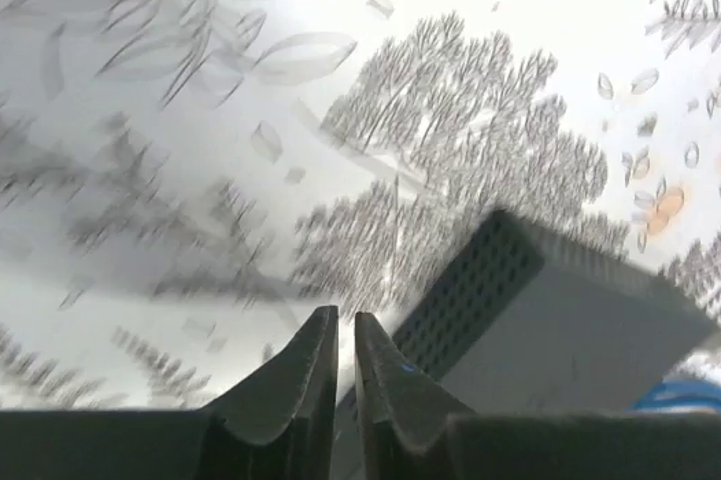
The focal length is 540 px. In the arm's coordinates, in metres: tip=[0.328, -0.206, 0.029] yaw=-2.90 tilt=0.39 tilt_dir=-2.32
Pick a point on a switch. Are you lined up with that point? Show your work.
Switch: at (566, 322)
Spot straight below the gripper: (332, 297)
Error right in the picture ~ 0.063 m
Error up in the picture ~ -0.005 m
Picture right, in the arm's axes = (cos(yaw), sin(yaw)) = (cos(-2.90), sin(-2.90)) = (-0.971, -0.239)
Picture up, in the arm's axes = (-sin(yaw), cos(yaw)) = (0.239, -0.971)
Move = error right * picture right + error up * picture up = 0.063 * (-0.971, -0.239) + (-0.005) * (0.239, -0.971) = (-0.062, -0.010) m
Target = tip + move = (0.328, -0.206) + (-0.062, -0.010) = (0.266, -0.216) m
Length of the move = sqrt((-0.062)**2 + (-0.010)**2) = 0.063 m
Lined up (within 0.02 m)? 0.063 >= 0.02, so no
